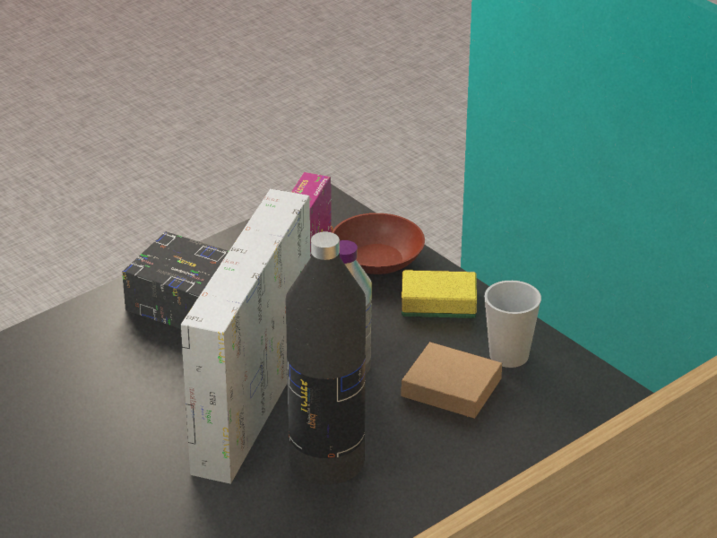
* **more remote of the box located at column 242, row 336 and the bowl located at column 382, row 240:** The bowl.
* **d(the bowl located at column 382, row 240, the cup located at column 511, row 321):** 1.1ft.
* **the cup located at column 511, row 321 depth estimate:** 7.6ft.
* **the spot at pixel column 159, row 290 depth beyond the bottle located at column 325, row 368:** 1.0ft.
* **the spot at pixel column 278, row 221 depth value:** 7.3ft.
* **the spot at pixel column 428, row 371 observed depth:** 7.6ft.
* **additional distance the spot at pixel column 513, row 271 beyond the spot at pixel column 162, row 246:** 1.5ft.
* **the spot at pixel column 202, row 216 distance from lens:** 13.3ft.
